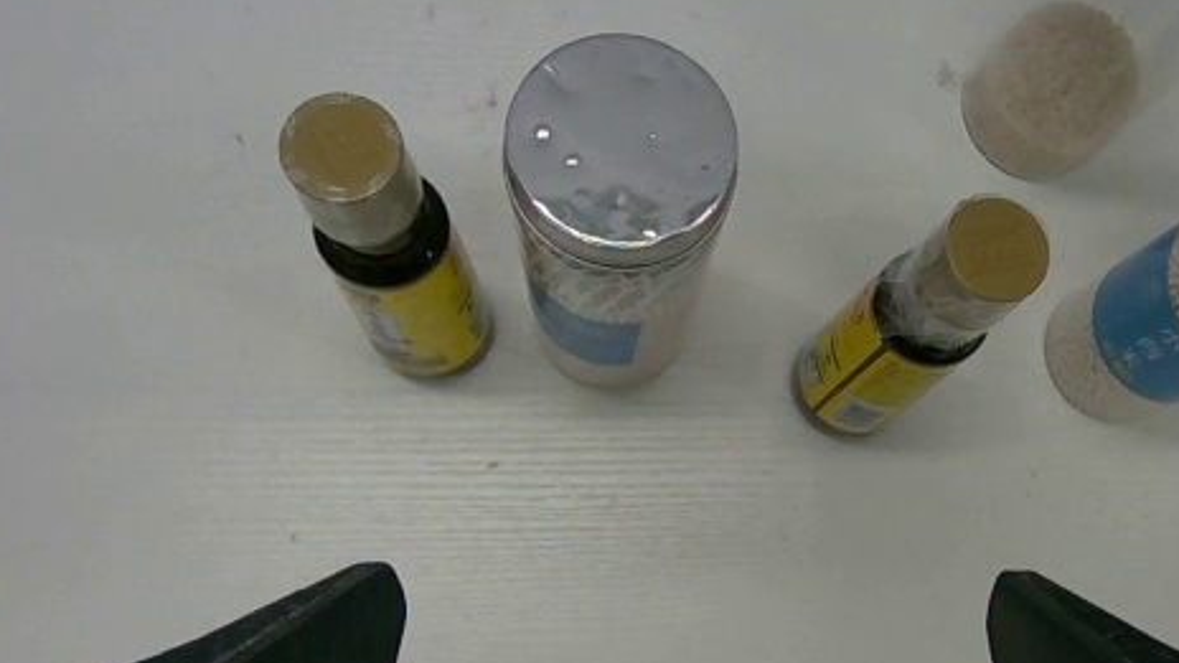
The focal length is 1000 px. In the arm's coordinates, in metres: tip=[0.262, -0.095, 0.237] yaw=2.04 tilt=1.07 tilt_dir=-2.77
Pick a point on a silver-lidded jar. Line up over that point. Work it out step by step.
Silver-lidded jar: at (621, 128)
Where the gripper would land: (614, 627)
Gap right in the image ≈ -0.010 m
Gap up in the image ≈ 0.113 m
Image right, in the arm's axes = (cos(yaw), sin(yaw)) = (cos(2.04), sin(2.04)) = (-0.452, 0.892)
Image up, in the arm's axes = (-sin(yaw), cos(yaw)) = (-0.892, -0.452)
Move = gap right × image right + gap up × image up = -0.010 × (-0.452, 0.892) + 0.113 × (-0.892, -0.452) = (-0.096, -0.060) m
Target = tip + move = (0.262, -0.095) + (-0.096, -0.060) = (0.166, -0.155) m
Distance to move = √((-0.096)² + (-0.060)²) = 0.113 m
Lined up before the move (within 0.02 m)? 0.113 ≥ 0.02, so no
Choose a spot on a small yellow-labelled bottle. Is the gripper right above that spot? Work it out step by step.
Small yellow-labelled bottle: at (382, 234)
Where the gripper would land: (614, 627)
Gap right in the image ≈ -0.067 m
Gap up in the image ≈ 0.091 m
Image right, in the arm's axes = (cos(yaw), sin(yaw)) = (cos(2.04), sin(2.04)) = (-0.452, 0.892)
Image up, in the arm's axes = (-sin(yaw), cos(yaw)) = (-0.892, -0.452)
Move = gap right × image right + gap up × image up = -0.067 × (-0.452, 0.892) + 0.091 × (-0.892, -0.452) = (-0.051, -0.101) m
Target = tip + move = (0.262, -0.095) + (-0.051, -0.101) = (0.211, -0.196) m
Distance to move = √((-0.051)² + (-0.101)²) = 0.113 m
Lined up (within 0.02 m)? 0.113 ≥ 0.02, so no
